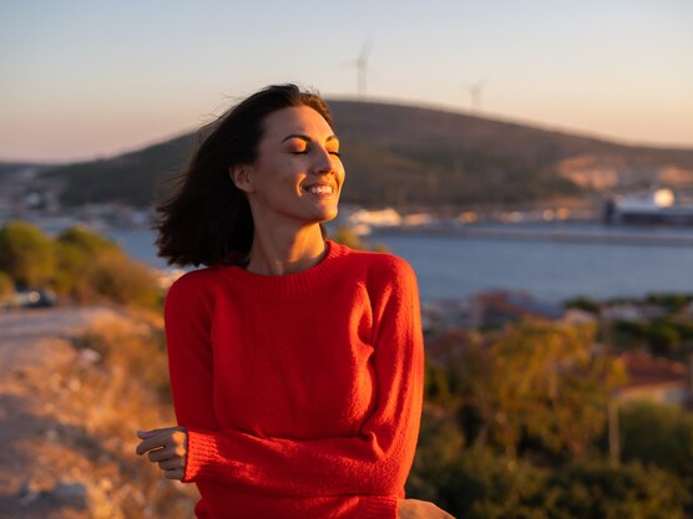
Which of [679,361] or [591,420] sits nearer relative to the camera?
[591,420]

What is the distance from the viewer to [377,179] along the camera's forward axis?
206 ft

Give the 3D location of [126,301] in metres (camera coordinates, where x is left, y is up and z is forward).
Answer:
(3.21, -0.62, 12.34)

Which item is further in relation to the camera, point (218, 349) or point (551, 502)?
point (551, 502)

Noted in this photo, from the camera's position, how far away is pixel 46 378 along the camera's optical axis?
552 cm

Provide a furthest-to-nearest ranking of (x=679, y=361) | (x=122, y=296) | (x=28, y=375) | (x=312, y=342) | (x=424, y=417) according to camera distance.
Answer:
(x=679, y=361), (x=122, y=296), (x=424, y=417), (x=28, y=375), (x=312, y=342)

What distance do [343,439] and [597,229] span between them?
66.4 m

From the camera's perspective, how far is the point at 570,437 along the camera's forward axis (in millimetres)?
10281

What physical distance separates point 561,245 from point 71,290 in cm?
4670

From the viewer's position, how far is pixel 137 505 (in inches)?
141

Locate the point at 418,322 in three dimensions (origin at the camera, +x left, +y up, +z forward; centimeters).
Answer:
(-11, -10, 131)

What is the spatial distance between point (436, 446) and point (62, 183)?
4455 centimetres

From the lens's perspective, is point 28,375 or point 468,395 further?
point 468,395

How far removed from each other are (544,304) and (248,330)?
2629 cm

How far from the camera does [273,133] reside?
4.32 ft

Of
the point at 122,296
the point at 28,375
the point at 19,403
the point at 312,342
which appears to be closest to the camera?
the point at 312,342

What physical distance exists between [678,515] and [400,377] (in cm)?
663

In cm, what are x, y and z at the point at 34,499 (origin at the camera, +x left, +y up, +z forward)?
(116, -90, 316)

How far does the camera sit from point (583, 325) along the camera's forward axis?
11226 millimetres

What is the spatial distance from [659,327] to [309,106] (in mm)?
22606

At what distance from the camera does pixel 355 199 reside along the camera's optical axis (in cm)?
5844

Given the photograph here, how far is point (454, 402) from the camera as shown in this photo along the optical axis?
36.3 ft

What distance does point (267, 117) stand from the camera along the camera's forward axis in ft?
4.36
